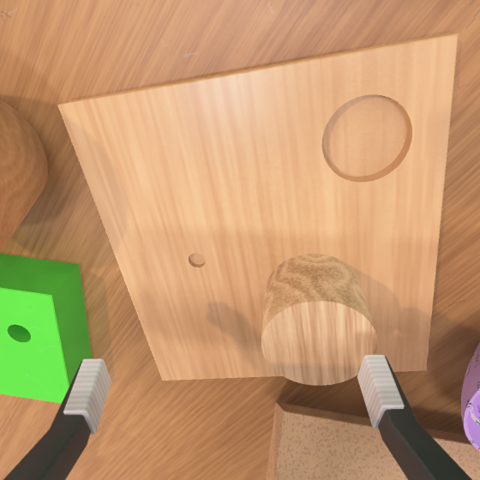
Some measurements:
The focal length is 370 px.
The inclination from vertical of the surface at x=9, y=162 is 13 deg.
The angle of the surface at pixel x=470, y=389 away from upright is 16 deg.
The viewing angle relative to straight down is 30 deg.
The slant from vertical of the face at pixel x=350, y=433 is 44 deg.
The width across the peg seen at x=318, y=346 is 2 inches.
